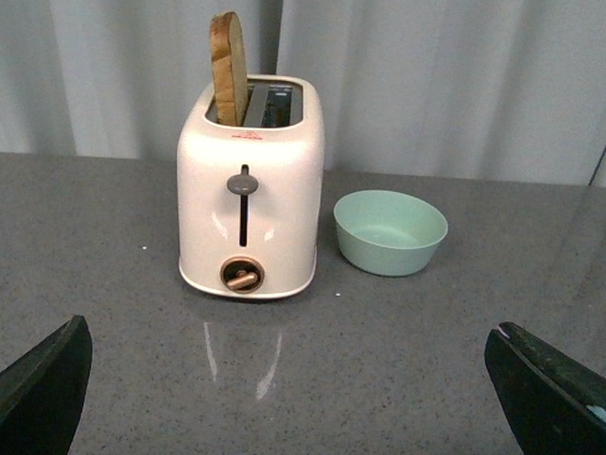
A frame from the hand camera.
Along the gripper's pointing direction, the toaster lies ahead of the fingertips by 28 centimetres.
